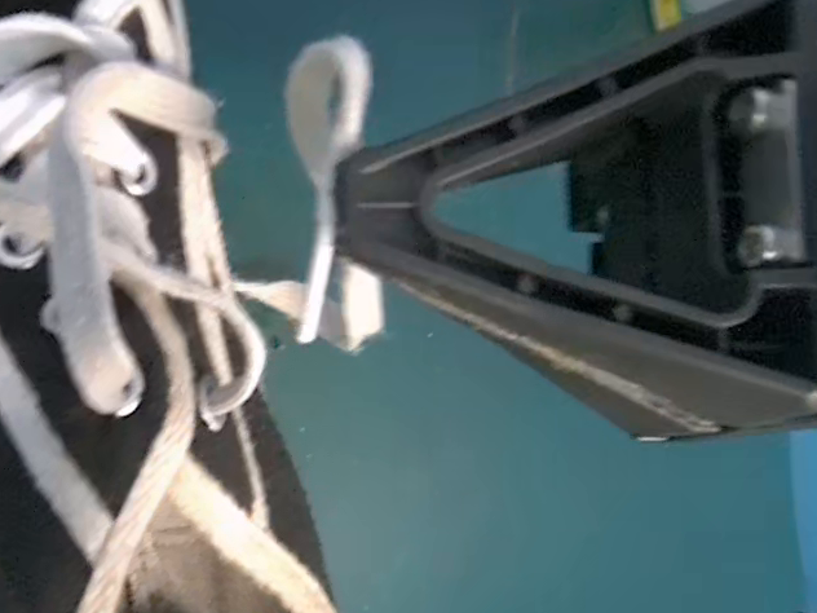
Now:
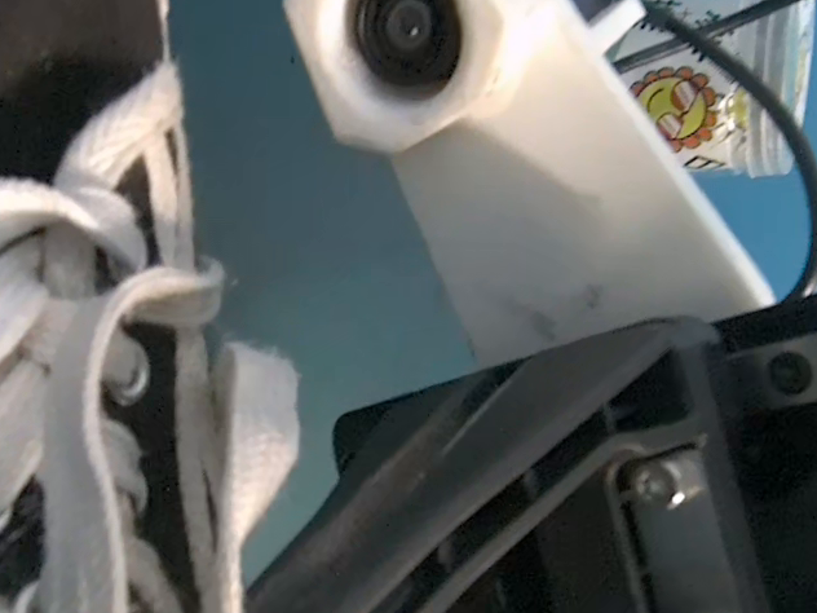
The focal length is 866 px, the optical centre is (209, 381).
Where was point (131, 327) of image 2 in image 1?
[134, 126]
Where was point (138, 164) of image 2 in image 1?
[136, 14]
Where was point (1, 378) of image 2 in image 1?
[32, 156]
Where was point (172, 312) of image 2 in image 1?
[171, 118]
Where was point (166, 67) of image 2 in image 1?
out of view
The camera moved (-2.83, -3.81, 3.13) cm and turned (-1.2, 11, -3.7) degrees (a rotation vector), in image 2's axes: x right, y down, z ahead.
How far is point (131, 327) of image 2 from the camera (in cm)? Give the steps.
Same point in image 1: (134, 126)
Lens distortion: small, but non-square pixels can throw off triangulation
Estimated depth ≈ 11.4 cm
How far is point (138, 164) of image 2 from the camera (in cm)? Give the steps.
Same point in image 1: (136, 14)
Lens distortion: small, but non-square pixels can throw off triangulation
Estimated depth ≈ 11.5 cm
